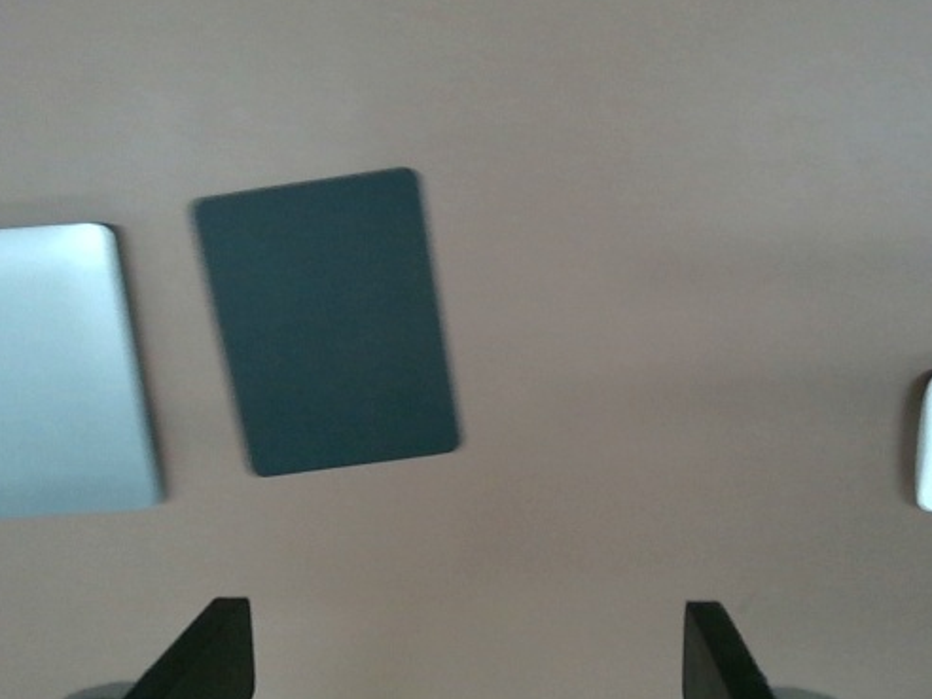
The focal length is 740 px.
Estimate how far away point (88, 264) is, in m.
0.508
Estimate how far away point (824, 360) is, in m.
0.542
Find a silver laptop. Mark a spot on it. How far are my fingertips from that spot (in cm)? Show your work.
Where the fingertips would meet: pixel (467, 640), depth ≈ 16.4 cm
Silver laptop: pixel (25, 421), depth ≈ 53.3 cm
Ahead = object depth − fingertip depth = 53.3 − 16.4 = 36.9 cm
Right of the fingertips ≈ -34.7 cm
Down from the fingertips ≈ -1.9 cm
Total distance = √(ahead² + right² + down²) = √(36.9² + (-34.7)² + (-1.9)²) = 50.7 cm
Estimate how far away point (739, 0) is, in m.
0.487
